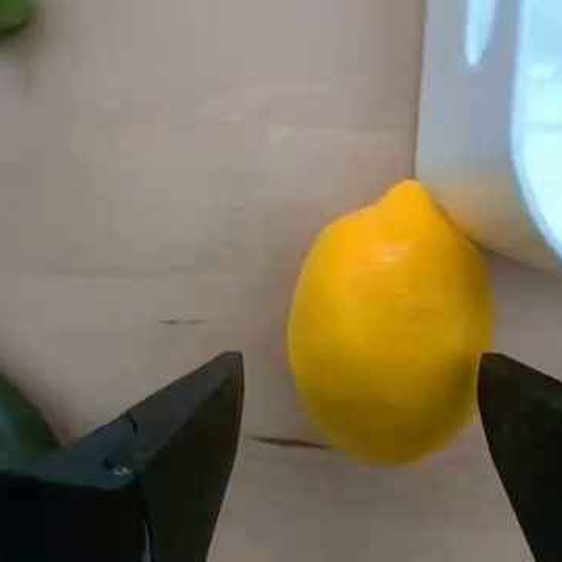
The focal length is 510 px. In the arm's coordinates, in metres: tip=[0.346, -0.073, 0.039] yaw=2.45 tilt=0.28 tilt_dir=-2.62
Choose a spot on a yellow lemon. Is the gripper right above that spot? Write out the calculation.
Yellow lemon: at (389, 319)
Going straight down, the gripper lands at: (340, 365)
Gap right in the image ≈ 0.011 m
Gap up in the image ≈ 0.012 m
Image right, in the arm's axes = (cos(yaw), sin(yaw)) = (cos(2.45), sin(2.45)) = (-0.770, 0.638)
Image up, in the arm's axes = (-sin(yaw), cos(yaw)) = (-0.638, -0.770)
Move = gap right × image right + gap up × image up = 0.011 × (-0.770, 0.638) + 0.012 × (-0.638, -0.770) = (-0.016, -0.002) m
Goal = tip + move = (0.346, -0.073) + (-0.016, -0.002) = (0.330, -0.075) m
Distance to move = √((-0.016)² + (-0.002)²) = 0.016 m
Lined up (within 0.02 m)? 0.016 < 0.02, so yes
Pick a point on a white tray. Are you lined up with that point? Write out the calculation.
White tray: at (481, 172)
Going straight down, the gripper lands at: (340, 365)
Gap right in the image ≈ 0.030 m
Gap up in the image ≈ 0.044 m
Image right, in the arm's axes = (cos(yaw), sin(yaw)) = (cos(2.45), sin(2.45)) = (-0.770, 0.638)
Image up, in the arm's axes = (-sin(yaw), cos(yaw)) = (-0.638, -0.770)
Move = gap right × image right + gap up × image up = 0.030 × (-0.770, 0.638) + 0.044 × (-0.638, -0.770) = (-0.051, -0.015) m
Goal = tip + move = (0.346, -0.073) + (-0.051, -0.015) = (0.295, -0.088) m
Distance to move = √((-0.051)² + (-0.015)²) = 0.053 m
Lined up (within 0.02 m)? 0.053 ≥ 0.02, so no
